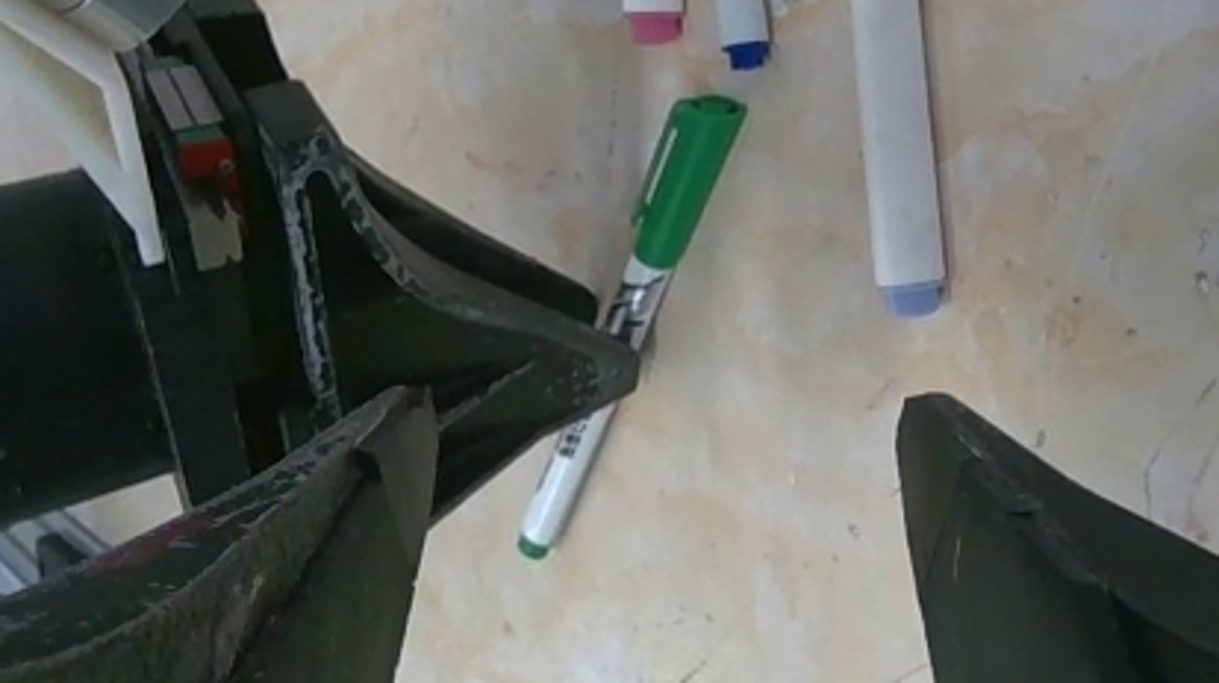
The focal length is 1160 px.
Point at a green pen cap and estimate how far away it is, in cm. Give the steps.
Location: (705, 125)
Opposite edges: (643, 264), (715, 96)
Apparent size = √((715 - 643)² + (264 - 96)²) = 183 px
Actual size ≈ 4.2 cm
Depth = focal length · actual size / apparent size = 1160 · 4.2 / 183 = 26.6 cm
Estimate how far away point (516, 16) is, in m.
0.297
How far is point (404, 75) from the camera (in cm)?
33.6
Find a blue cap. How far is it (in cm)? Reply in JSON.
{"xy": [914, 301], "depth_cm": 21.6}
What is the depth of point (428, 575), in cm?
36.5
